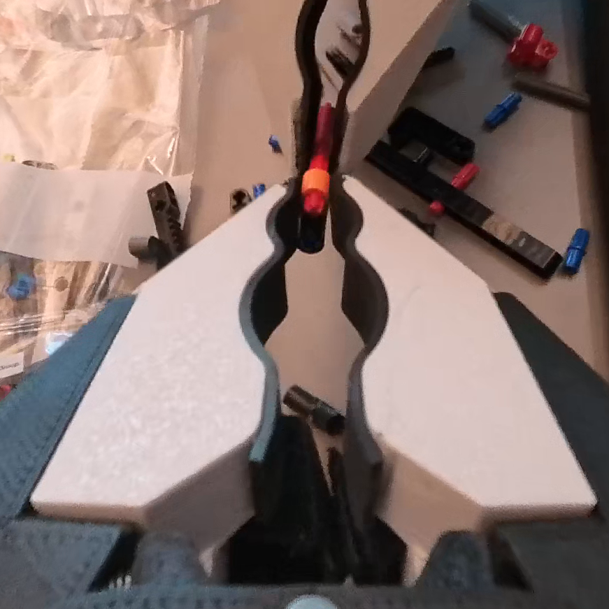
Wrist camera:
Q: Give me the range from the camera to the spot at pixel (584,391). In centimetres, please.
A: 7.8 centimetres.
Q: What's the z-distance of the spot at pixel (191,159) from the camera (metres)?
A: 0.224 metres.
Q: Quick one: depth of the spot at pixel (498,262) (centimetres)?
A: 18.8 centimetres.
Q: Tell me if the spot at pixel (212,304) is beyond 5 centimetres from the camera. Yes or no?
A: Yes.
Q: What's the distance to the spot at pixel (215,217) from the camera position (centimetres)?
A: 21.6 centimetres.
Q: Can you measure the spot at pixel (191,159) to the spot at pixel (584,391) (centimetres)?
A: 18.3 centimetres.
